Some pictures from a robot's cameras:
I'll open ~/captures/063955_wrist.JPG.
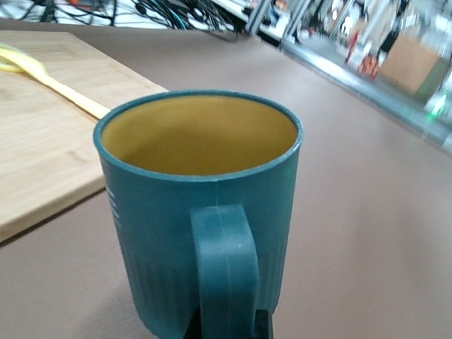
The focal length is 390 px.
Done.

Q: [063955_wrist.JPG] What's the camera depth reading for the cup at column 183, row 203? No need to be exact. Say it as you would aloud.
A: Twelve centimetres
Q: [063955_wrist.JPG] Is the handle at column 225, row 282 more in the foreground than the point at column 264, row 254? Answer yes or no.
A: Yes
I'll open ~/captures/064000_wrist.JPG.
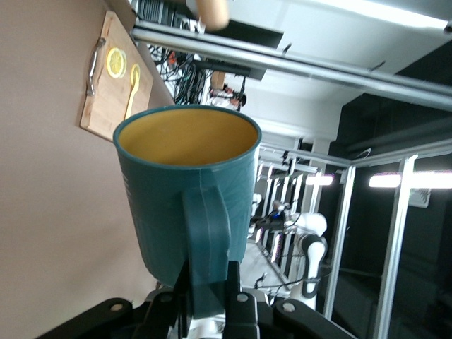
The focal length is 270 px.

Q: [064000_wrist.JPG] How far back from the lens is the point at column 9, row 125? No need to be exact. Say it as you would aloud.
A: Thirty-five centimetres
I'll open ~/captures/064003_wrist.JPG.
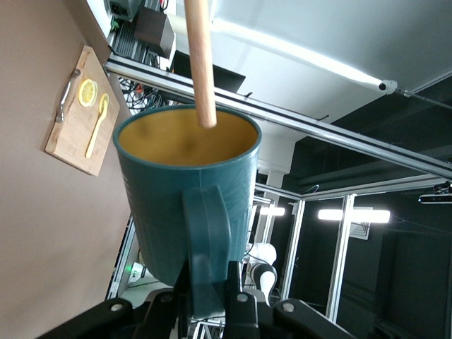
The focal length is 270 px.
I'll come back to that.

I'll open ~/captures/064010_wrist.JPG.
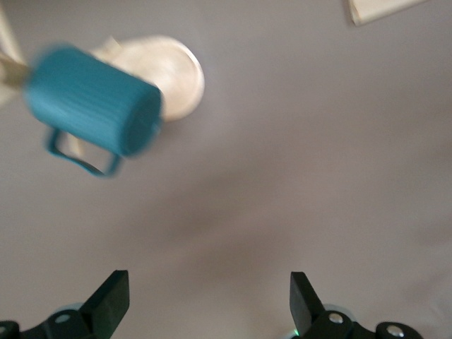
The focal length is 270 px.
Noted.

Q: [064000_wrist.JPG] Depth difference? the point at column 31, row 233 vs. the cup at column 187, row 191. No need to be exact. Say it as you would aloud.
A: Thirty-two centimetres
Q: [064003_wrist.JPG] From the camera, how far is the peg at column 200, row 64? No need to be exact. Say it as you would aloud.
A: Thirteen centimetres
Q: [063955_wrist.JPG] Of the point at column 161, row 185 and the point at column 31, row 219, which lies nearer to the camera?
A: The point at column 161, row 185
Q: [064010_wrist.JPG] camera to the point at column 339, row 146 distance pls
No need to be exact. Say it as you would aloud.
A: Fifty-eight centimetres
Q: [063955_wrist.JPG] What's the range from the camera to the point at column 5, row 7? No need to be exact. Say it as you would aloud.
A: Fifty-five centimetres
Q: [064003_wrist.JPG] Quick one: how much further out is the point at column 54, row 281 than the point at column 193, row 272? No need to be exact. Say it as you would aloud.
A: Sixty-four centimetres
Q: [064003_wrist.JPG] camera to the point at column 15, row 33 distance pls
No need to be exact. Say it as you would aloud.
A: Thirty-seven centimetres
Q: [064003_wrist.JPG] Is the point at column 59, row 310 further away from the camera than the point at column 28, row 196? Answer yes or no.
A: Yes
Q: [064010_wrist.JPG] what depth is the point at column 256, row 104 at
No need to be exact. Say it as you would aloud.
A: Fifty-three centimetres
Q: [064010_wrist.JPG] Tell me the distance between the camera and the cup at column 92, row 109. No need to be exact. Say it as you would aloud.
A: Twenty-four centimetres
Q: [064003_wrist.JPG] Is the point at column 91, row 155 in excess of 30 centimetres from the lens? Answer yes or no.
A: Yes
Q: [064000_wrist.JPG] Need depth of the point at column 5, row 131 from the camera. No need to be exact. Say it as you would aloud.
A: Thirty-five centimetres
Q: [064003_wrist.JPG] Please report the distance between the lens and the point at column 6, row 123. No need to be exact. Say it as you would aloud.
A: Forty centimetres
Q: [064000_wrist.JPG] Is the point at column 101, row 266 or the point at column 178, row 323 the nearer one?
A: The point at column 178, row 323
